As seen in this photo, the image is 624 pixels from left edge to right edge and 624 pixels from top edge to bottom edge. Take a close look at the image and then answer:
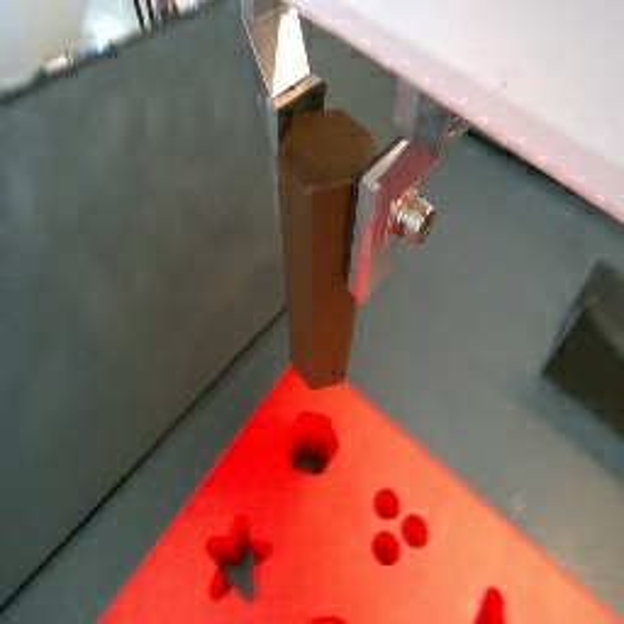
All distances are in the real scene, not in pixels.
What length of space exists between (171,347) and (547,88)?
29.6 centimetres

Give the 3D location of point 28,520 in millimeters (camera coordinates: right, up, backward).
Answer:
(-189, -105, -258)

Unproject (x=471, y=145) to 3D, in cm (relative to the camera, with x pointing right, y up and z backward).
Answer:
(22.9, 17.5, -52.0)

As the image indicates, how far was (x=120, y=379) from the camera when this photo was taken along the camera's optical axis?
0.29 m

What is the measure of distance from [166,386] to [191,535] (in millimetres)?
108

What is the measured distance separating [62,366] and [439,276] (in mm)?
346

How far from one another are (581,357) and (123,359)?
36.7 centimetres

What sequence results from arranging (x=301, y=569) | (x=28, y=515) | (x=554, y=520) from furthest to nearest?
(x=554, y=520) → (x=28, y=515) → (x=301, y=569)

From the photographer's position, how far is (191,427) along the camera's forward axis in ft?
1.04

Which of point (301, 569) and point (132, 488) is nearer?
point (301, 569)

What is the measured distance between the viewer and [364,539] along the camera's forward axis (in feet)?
0.75

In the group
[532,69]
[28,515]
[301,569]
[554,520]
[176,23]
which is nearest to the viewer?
[532,69]

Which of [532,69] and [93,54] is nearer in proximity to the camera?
[532,69]

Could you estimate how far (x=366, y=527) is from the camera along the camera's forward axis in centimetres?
23.3

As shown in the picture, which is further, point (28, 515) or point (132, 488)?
point (132, 488)

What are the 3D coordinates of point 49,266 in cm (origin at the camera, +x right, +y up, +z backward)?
(-17.9, 2.5, -26.6)

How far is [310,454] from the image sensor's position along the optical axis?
291 millimetres

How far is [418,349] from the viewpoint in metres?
0.36

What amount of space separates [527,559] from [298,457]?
0.15 metres

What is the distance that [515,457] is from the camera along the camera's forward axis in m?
0.31

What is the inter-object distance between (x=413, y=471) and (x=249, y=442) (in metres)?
0.11

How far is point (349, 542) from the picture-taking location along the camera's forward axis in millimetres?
228

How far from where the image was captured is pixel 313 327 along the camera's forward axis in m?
0.15
